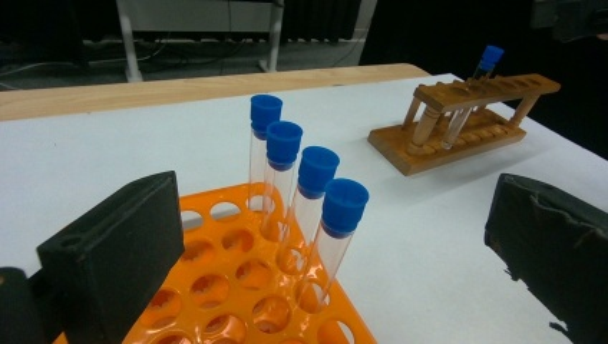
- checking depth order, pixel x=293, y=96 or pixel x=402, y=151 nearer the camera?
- Pixel x=402, y=151
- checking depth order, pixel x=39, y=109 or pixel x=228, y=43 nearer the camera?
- Pixel x=39, y=109
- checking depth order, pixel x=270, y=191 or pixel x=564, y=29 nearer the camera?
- Pixel x=270, y=191
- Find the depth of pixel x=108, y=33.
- Approx. 1833mm
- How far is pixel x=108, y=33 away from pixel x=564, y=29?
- Approx. 2225mm
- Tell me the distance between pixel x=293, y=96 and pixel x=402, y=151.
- Approx. 164mm
